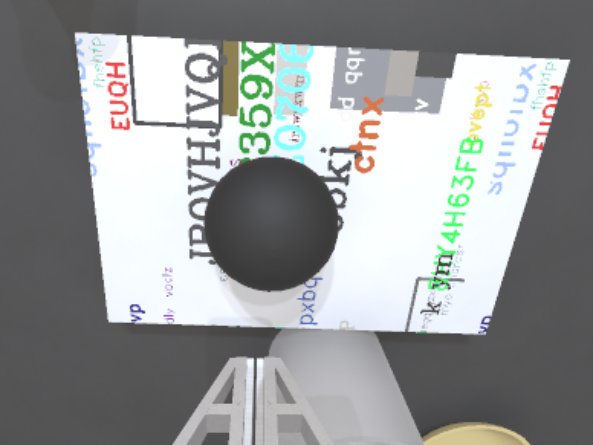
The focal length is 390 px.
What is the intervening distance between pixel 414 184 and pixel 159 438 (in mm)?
245

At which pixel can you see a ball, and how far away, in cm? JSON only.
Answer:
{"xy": [271, 224], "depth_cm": 13.6}

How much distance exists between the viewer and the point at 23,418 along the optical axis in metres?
0.255

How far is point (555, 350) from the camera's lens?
0.268 meters

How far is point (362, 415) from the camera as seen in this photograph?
171mm

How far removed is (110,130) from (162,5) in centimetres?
6.3

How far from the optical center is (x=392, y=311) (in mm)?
221

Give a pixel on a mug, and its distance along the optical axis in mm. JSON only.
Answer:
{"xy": [356, 413], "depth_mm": 171}

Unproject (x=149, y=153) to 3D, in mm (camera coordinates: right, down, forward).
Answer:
(-69, -32, 177)

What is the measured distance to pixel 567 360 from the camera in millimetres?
272

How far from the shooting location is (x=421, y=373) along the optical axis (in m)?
0.267

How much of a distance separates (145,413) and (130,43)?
0.235 meters

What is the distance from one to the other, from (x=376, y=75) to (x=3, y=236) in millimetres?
216

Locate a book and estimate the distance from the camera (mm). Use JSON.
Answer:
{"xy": [343, 113], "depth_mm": 178}

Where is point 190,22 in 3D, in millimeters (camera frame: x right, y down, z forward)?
(-50, -94, 177)

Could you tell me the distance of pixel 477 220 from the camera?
0.204 meters

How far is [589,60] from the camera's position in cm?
20.1
